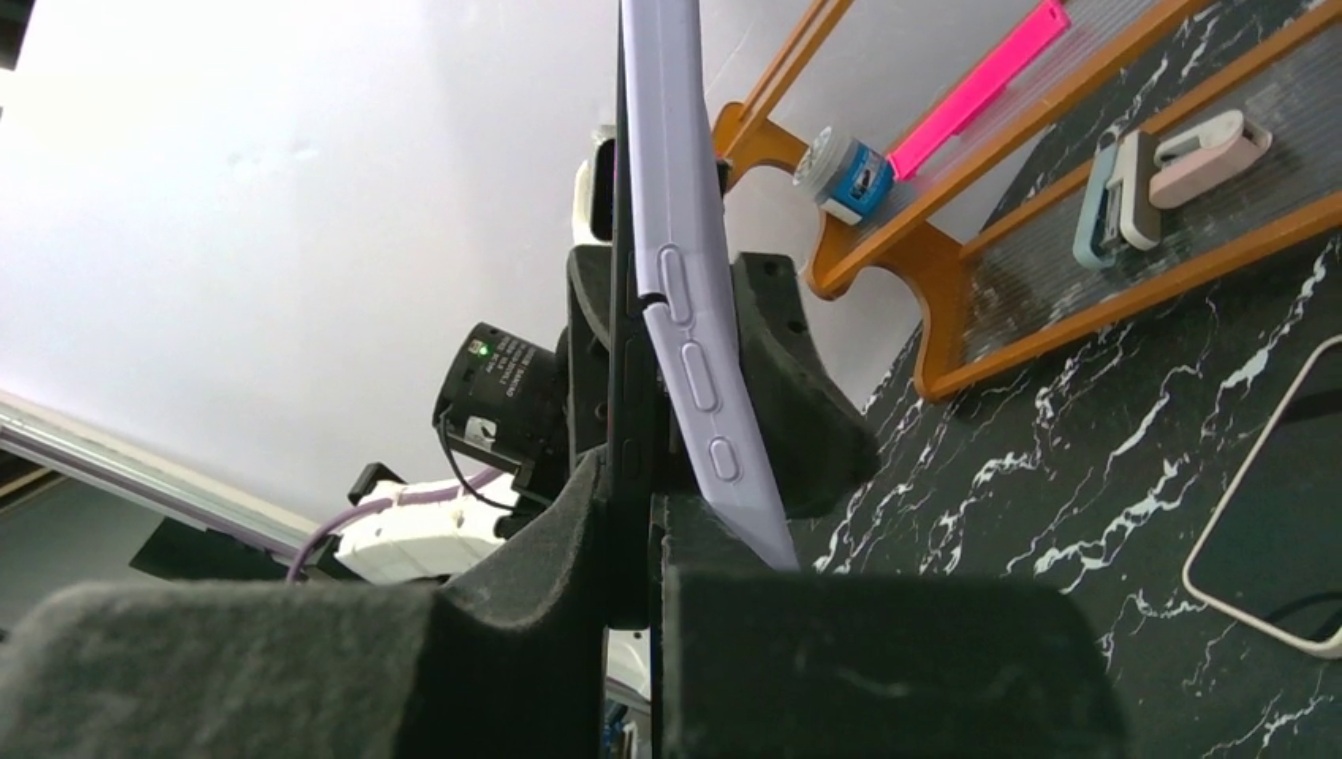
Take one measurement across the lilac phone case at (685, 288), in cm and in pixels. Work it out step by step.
Actual span ≈ 1.6 cm
Opposite edges: (639, 297), (730, 281)
Span in pixels = sqrt((730 - 639)^2 + (297 - 281)^2) = 92 px
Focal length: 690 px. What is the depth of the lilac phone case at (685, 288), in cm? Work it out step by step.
Distance from the camera = focal length * actual span / span in pixels = 690 * 1.6 / 92 = 12.0 cm
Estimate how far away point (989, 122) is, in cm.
47.5
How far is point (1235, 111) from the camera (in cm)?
42.8
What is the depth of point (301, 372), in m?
0.763
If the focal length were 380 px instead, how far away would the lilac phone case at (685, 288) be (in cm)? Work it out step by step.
Distance from the camera = focal length * actual span / span in pixels = 380 * 1.6 / 92 = 6.6 cm
